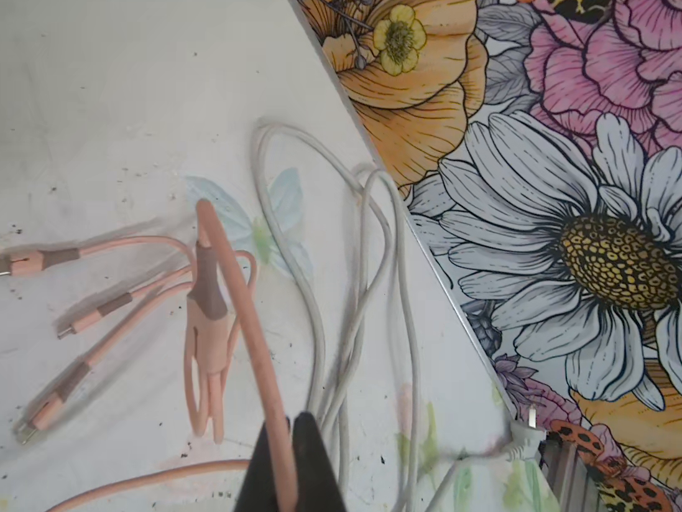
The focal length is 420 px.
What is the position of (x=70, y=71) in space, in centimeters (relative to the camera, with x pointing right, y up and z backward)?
(-16.3, 10.3, -22.4)

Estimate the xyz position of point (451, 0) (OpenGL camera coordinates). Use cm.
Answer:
(10.1, 22.4, -38.3)

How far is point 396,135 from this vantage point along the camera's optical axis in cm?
48.3

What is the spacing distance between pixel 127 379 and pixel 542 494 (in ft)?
1.485

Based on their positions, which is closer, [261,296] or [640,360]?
[261,296]

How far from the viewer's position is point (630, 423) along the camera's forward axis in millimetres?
518

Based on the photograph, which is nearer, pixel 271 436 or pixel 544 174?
pixel 271 436

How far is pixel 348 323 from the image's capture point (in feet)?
1.141

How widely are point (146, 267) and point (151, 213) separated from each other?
1.25 inches

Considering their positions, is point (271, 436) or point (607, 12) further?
point (607, 12)

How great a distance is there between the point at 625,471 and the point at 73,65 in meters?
0.670

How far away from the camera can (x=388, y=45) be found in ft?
1.423

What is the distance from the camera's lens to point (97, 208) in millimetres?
223

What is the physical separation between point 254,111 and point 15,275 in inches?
7.73

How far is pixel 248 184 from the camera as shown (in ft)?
0.992

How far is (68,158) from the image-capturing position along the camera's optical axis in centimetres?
21.6

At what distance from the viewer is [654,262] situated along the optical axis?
0.418 metres

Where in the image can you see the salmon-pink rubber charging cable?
(255, 335)

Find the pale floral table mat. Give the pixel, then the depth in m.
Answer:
[33, 36], 0.212 m
